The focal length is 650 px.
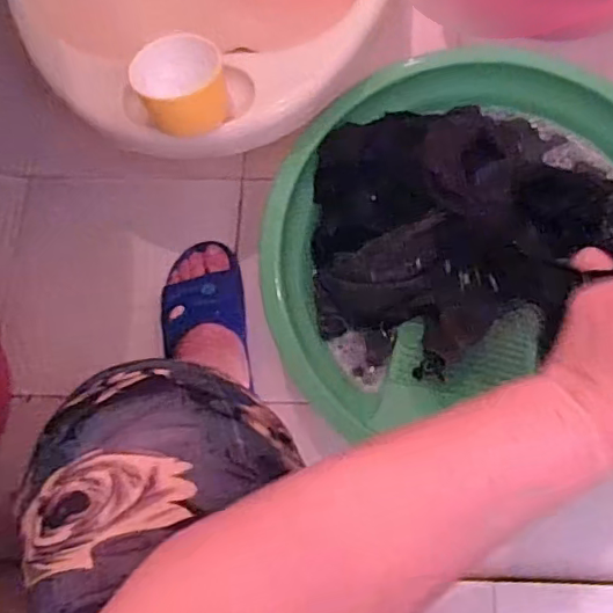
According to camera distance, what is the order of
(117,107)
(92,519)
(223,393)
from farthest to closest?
(117,107), (223,393), (92,519)

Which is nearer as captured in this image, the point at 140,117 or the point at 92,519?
the point at 92,519

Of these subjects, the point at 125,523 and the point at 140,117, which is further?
the point at 140,117

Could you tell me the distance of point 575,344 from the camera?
1.142ft

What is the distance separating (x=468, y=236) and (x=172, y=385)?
0.377 m

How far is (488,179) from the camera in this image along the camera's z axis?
63.8 cm

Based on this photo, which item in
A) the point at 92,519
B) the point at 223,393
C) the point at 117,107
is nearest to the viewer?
the point at 92,519

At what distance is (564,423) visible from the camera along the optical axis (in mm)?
328

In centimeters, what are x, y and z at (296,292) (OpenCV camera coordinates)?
(-0.8, -1.8, 71.0)

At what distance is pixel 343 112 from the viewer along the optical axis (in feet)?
2.366

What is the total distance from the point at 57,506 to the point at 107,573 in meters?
0.042

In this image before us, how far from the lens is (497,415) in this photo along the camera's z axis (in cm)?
32.8

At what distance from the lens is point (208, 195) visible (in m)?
0.899

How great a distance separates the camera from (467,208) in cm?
64.7

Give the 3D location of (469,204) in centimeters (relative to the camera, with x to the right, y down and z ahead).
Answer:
(17.1, -10.7, 64.7)

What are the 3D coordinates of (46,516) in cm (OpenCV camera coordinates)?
(-12.9, 10.4, 35.4)

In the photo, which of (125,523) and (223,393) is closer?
(125,523)

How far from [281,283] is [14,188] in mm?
467

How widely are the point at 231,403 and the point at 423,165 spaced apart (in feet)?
1.258

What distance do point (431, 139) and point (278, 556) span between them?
0.496 metres

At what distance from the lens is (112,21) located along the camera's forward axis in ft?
2.588

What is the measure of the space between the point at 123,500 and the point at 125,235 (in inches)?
23.93

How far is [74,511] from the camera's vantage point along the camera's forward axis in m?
0.344
